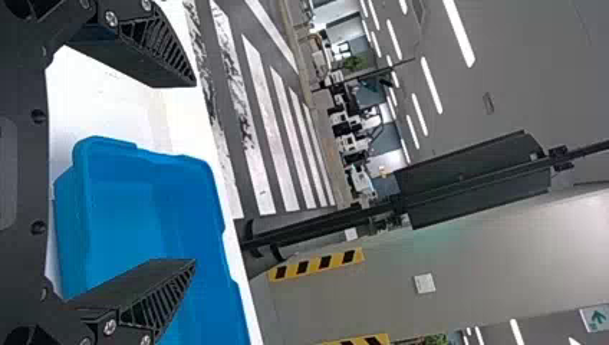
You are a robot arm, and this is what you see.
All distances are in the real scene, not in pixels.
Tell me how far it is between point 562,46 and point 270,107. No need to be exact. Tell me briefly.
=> The 3D distance between point 562,46 and point 270,107 comes to 10 feet.
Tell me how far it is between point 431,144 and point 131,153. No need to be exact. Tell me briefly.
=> The 3D distance between point 431,144 and point 131,153 comes to 24 feet.
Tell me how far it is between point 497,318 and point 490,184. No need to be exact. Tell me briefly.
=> The 3D distance between point 497,318 and point 490,184 comes to 4 feet.
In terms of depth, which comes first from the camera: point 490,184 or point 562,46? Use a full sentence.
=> From the camera's viewpoint, the closer of point 490,184 and point 562,46 is point 490,184.
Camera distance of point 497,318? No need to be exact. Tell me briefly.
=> The distance from the camera to point 497,318 is 7 feet.
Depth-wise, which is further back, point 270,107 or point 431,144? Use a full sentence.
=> Seen from the camera, of point 270,107 and point 431,144 the further one is point 431,144.
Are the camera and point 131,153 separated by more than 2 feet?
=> nope
